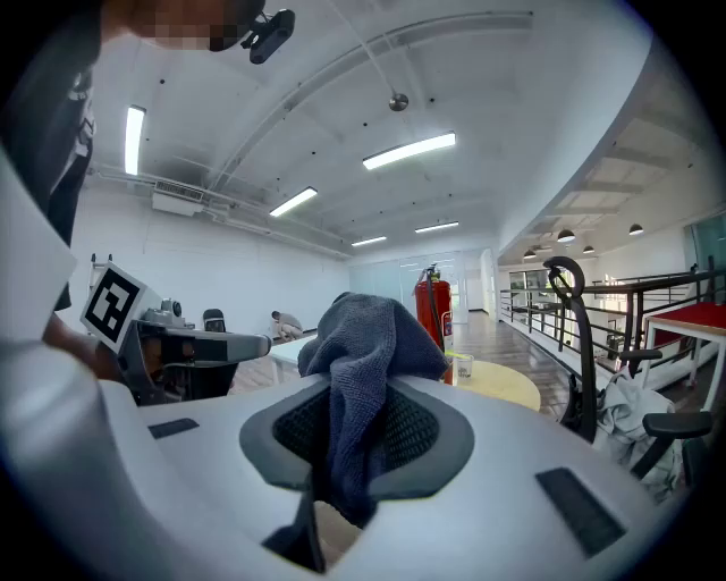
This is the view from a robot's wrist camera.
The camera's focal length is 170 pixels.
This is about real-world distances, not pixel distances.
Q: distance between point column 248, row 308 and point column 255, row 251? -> 1.43 metres
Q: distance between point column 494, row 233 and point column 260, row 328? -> 7.11 metres
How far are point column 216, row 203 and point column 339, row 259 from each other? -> 4.48 metres
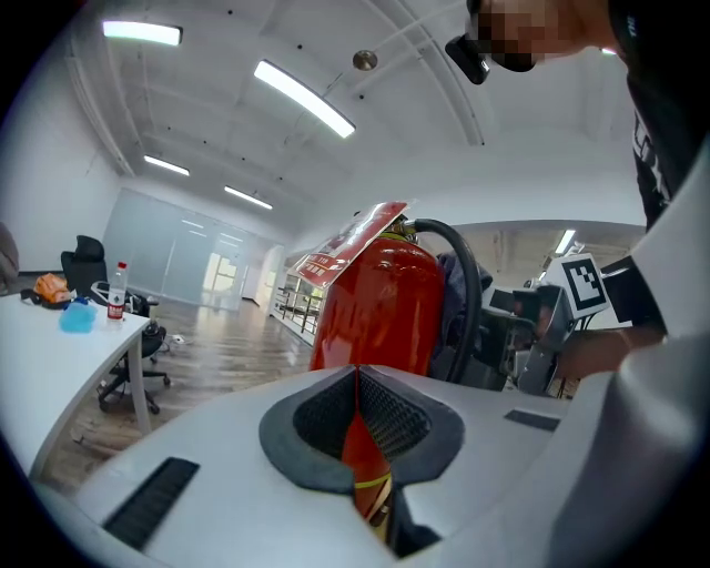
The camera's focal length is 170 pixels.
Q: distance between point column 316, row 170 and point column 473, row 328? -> 4.27 metres
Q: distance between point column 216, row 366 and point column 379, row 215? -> 2.27 metres
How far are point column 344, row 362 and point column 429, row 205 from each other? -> 2.50 metres
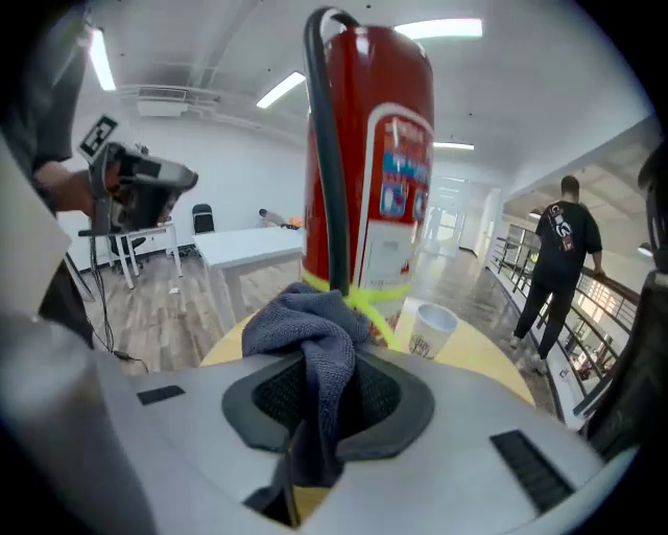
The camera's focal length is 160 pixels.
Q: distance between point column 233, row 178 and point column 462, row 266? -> 6.07 metres
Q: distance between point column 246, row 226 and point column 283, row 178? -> 1.70 metres
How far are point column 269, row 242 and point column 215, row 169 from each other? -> 3.74 metres
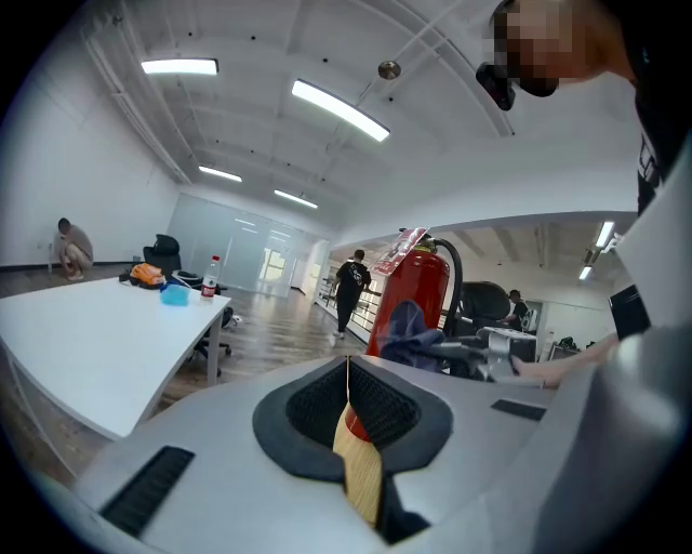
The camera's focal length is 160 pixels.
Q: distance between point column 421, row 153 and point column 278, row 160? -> 3.62 metres
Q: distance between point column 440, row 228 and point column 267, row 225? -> 4.73 metres
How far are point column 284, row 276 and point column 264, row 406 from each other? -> 5.39 metres
